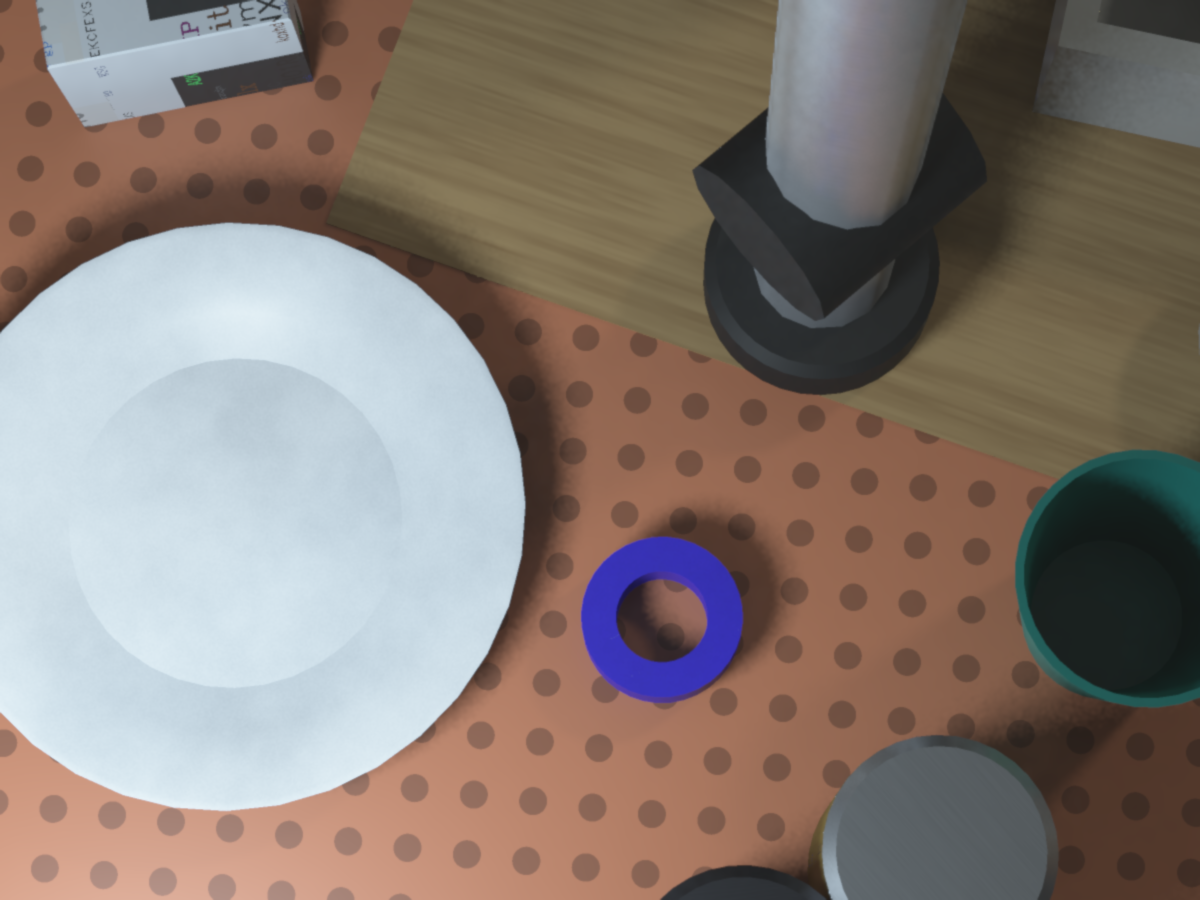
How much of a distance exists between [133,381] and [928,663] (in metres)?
0.30

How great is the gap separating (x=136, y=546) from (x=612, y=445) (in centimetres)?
17.3

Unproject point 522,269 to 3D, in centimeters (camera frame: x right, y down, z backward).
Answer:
(-2.8, -6.5, -110.4)

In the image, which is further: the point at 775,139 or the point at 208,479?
the point at 208,479

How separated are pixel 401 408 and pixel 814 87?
31.4cm

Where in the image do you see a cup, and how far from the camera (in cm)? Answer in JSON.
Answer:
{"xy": [1116, 579], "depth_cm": 107.5}

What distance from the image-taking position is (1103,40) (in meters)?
1.04

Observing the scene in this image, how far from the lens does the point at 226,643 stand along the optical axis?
1077mm

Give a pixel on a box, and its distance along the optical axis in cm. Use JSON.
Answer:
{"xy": [169, 52], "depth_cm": 105.9}

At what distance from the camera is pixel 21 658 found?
3.491ft

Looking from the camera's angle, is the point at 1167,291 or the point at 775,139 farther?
the point at 1167,291

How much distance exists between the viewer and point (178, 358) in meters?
1.10

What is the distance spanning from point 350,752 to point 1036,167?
0.33 meters

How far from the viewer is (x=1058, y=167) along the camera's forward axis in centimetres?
110.7

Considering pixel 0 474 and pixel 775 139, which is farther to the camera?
pixel 0 474

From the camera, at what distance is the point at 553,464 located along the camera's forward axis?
109.1 centimetres

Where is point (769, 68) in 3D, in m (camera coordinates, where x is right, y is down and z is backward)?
(0.062, -0.140, -1.116)

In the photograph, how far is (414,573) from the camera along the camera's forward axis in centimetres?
107.7

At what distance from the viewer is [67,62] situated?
105.0 centimetres
